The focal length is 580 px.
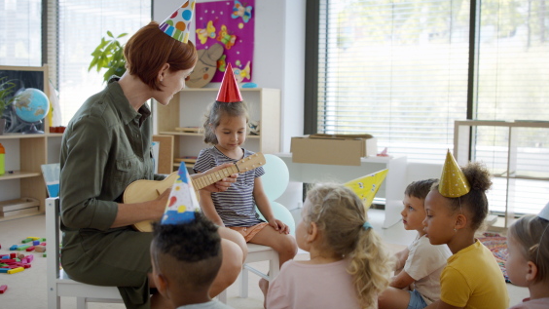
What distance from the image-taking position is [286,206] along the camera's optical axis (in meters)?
4.96

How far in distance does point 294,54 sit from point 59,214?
3.46 metres

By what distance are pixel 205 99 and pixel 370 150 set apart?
166cm

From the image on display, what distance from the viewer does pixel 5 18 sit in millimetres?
5848

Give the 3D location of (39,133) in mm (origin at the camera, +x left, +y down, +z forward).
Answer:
(1861, -170, 4588)

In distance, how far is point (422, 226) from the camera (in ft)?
6.93

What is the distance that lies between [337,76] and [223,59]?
3.31ft

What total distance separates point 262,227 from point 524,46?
302cm

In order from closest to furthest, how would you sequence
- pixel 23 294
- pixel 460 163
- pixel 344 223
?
1. pixel 344 223
2. pixel 23 294
3. pixel 460 163

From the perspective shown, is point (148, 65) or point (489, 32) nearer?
point (148, 65)

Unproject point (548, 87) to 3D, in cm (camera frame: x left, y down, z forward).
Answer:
(-204, -50, 431)

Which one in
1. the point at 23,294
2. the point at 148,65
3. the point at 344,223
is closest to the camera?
the point at 344,223

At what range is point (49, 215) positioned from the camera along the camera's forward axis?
178 centimetres

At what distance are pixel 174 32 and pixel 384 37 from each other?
3293 millimetres

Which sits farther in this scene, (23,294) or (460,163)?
(460,163)

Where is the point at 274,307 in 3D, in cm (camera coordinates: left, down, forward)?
(0, 41, 157)

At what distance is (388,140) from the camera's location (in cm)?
493

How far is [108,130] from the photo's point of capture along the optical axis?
1714 mm

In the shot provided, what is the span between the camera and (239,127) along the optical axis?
2453 mm

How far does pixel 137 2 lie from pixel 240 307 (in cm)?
407

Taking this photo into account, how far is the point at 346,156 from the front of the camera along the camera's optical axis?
416 centimetres

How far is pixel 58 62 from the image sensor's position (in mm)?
6139

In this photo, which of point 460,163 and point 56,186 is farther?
point 460,163
